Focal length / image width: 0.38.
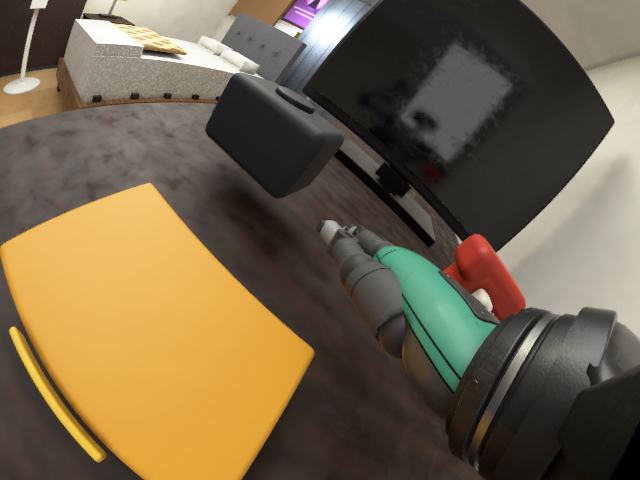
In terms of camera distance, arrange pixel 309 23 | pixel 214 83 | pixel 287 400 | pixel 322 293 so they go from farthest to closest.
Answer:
1. pixel 309 23
2. pixel 214 83
3. pixel 322 293
4. pixel 287 400

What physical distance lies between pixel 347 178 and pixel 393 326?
0.571 m

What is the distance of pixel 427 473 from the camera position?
16.7 centimetres

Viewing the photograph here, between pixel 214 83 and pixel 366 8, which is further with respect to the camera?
pixel 366 8

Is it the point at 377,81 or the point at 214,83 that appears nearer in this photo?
the point at 377,81

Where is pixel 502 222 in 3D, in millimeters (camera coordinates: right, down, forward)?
(581, -56, 622)

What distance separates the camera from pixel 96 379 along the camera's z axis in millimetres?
62

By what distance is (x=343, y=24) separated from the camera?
2144 millimetres

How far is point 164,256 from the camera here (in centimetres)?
12.7

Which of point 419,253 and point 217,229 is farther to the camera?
point 419,253

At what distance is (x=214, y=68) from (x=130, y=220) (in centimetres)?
215.6

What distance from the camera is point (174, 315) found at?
0.360 ft

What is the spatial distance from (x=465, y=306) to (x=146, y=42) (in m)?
2.063

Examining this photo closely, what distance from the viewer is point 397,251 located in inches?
4.88

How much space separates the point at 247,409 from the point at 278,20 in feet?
13.103

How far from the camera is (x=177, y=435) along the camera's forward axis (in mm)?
70

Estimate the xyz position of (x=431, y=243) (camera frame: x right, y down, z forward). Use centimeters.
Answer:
(33.7, 1.1, 68.3)

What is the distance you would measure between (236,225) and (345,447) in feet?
0.829

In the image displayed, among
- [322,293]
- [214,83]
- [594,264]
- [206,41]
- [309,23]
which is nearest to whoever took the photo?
[322,293]

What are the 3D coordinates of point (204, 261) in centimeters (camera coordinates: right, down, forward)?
(-7.5, 1.4, 14.5)

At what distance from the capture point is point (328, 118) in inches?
107.55

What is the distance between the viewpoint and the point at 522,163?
0.531m

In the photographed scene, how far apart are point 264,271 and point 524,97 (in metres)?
0.829
